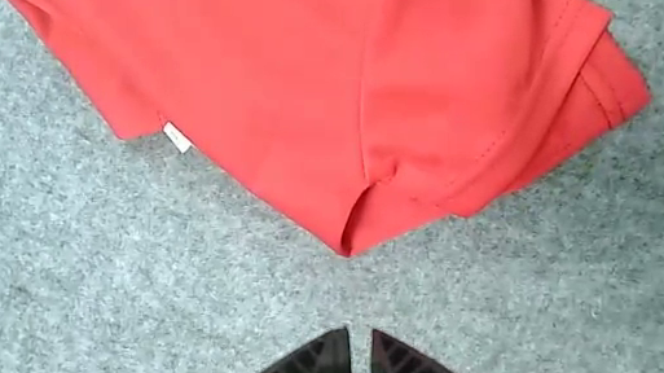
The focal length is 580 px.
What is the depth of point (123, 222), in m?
0.266
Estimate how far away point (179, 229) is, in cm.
26.4
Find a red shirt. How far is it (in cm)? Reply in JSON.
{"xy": [321, 62], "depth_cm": 20.5}
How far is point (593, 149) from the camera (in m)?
0.236
